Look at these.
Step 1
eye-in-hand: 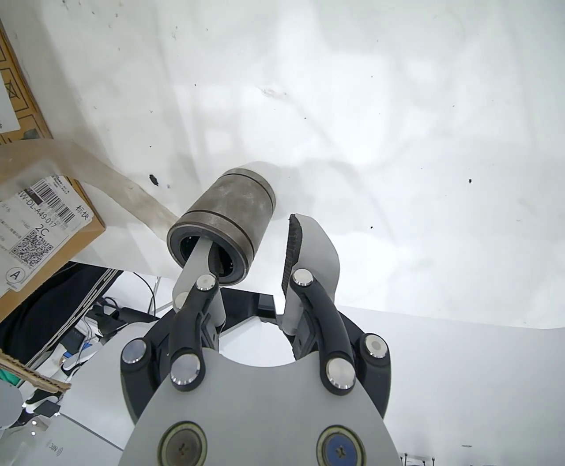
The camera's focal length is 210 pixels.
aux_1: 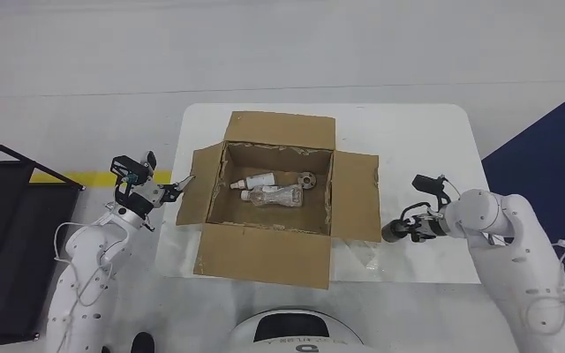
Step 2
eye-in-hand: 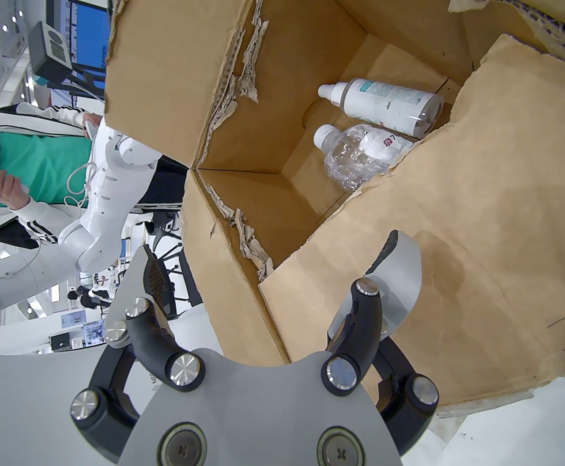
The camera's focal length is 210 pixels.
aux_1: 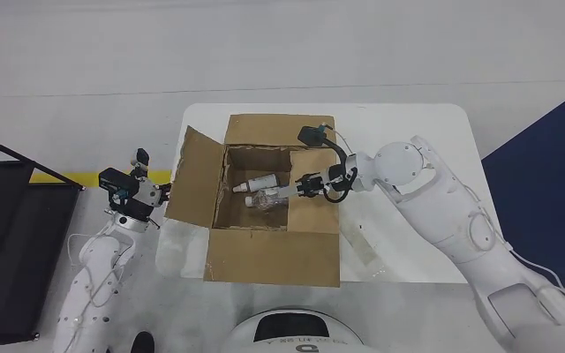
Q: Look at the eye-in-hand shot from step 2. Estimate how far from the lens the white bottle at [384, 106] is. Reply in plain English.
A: 20.3 cm from the camera.
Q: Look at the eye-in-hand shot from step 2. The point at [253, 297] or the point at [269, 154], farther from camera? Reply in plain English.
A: Farther: the point at [269, 154]
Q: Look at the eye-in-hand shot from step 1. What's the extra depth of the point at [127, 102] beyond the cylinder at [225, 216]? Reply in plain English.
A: That's about 3.1 cm.
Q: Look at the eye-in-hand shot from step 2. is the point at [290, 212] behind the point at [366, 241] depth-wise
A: Yep.
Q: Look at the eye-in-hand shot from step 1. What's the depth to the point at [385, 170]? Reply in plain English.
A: That's 13.2 cm.
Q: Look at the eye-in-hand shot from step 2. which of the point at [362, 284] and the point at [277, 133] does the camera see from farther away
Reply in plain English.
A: the point at [277, 133]
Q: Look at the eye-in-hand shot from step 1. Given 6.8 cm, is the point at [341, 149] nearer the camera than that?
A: Nope.
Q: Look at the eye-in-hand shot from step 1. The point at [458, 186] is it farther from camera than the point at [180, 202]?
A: Nope.
